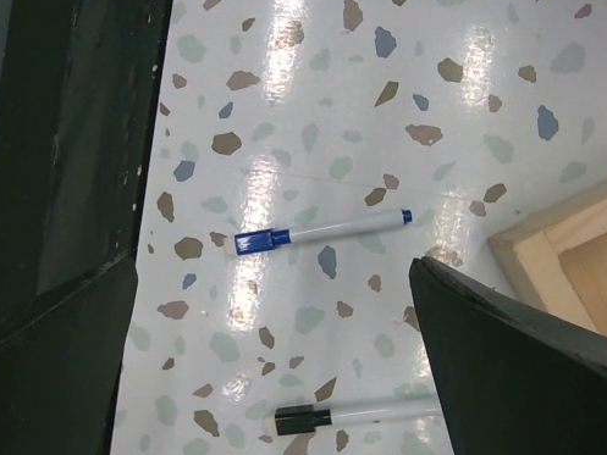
Could you work out how far sideways the hand must move to line up with the blue-capped marker @ (260, 240) (cm)? Leave out the unit. Count left as positive. +0.7
How far does the arm still need to advance before the fingertips are even with the blue-capped marker @ (260, 240) (cm)? Leave out the unit. 8.9
Lateral shift needed to align the end effector with the white marker @ (304, 417) (cm)? Leave out the unit. Count left as positive. -1.9
camera to the white marker @ (304, 417) distance pls
[cm] Leave out the unit. 28.1
